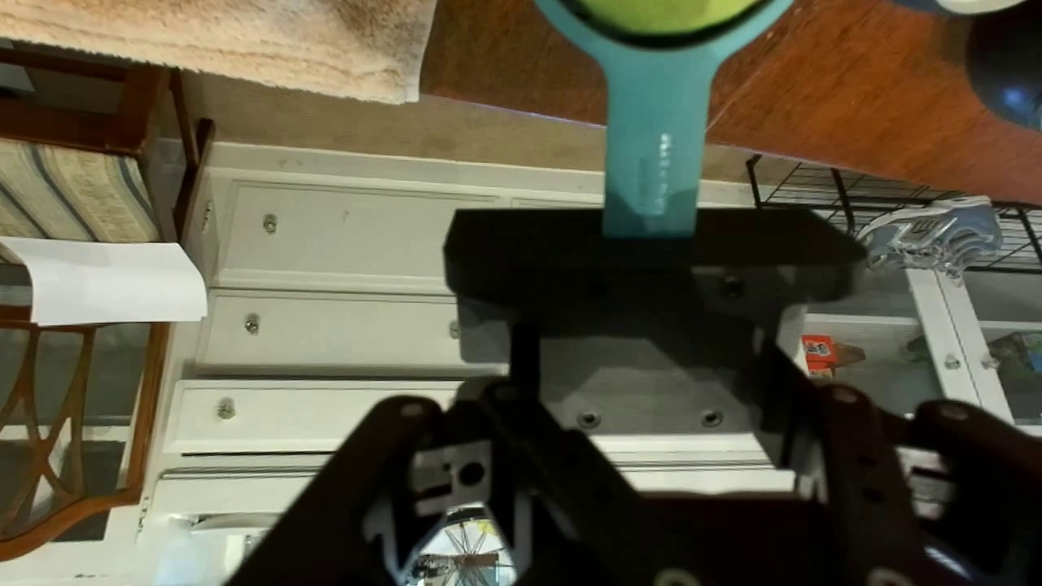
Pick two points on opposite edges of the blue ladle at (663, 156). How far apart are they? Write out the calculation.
Physical size ≈ 4.5 cm
Edges: (663, 37), (663, 237)
Size in the image = 237 - 37 = 200 px
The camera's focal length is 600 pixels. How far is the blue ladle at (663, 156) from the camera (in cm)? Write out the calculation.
Distance from the camera = focal length · physical size / size in the image = 600 · 4.5 / 200 = 13.5 cm
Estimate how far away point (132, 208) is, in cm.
93.5
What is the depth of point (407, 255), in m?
1.373
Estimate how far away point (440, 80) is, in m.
0.267
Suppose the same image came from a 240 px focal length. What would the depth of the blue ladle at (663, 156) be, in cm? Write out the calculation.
Distance from the camera = focal length · physical size / size in the image = 240 · 4.5 / 200 = 5.4 cm
